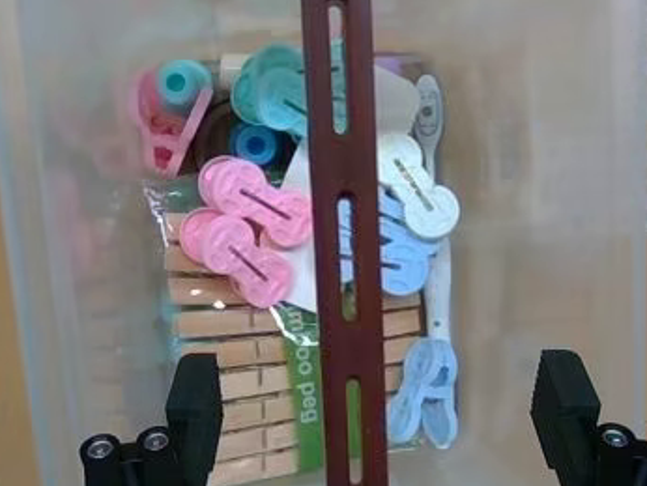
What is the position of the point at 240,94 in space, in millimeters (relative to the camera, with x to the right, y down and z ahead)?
(-37, -65, 331)

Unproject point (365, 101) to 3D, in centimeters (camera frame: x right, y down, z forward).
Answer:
(1.1, -3.5, 18.7)

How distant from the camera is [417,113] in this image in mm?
326

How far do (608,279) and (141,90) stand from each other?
213mm

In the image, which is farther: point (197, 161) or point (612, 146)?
point (197, 161)

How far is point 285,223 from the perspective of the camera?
32.9cm

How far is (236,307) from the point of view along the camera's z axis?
13.46 inches

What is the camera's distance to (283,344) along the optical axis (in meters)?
0.346

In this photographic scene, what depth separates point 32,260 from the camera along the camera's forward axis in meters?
0.213

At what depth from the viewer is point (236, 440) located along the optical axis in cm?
35.4

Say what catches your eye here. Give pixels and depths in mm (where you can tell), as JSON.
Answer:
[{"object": "basket", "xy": [565, 131], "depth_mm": 258}, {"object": "handle", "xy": [341, 131]}]

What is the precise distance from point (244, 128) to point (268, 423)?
0.462 feet

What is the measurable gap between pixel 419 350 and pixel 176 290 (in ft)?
0.382

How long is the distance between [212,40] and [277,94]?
4.8 cm

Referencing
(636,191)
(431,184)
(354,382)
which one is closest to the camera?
(354,382)

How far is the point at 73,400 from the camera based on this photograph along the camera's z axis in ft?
0.754

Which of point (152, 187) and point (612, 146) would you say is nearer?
point (612, 146)

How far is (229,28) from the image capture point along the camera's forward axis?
1.115 feet
